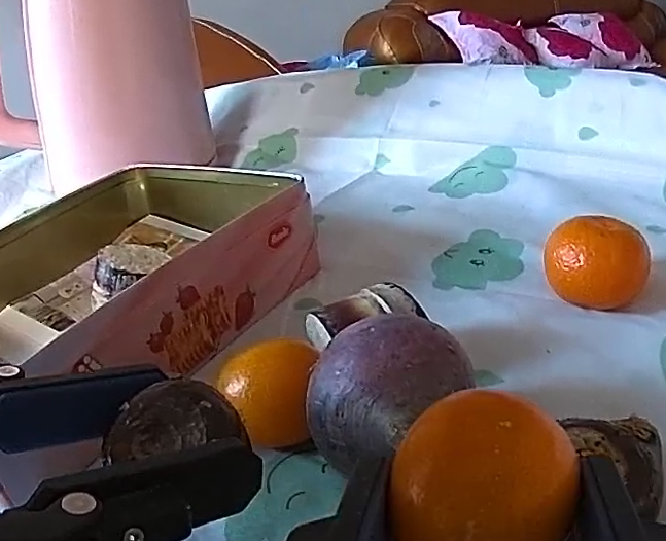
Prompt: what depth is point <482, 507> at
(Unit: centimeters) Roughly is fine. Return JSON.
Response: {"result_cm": 10}

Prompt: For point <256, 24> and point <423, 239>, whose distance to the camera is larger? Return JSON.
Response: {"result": "point <256, 24>"}

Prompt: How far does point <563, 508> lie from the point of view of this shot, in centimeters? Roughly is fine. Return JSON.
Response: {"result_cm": 10}

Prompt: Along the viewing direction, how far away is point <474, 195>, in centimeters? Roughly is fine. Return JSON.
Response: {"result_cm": 39}

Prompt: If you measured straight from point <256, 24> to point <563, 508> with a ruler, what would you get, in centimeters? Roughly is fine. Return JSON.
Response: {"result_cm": 275}

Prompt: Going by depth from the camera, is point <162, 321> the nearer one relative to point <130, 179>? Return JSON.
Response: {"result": true}

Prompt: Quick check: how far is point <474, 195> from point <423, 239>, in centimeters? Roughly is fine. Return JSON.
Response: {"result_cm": 7}

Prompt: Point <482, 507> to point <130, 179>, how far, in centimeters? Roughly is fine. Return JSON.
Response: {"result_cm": 35}

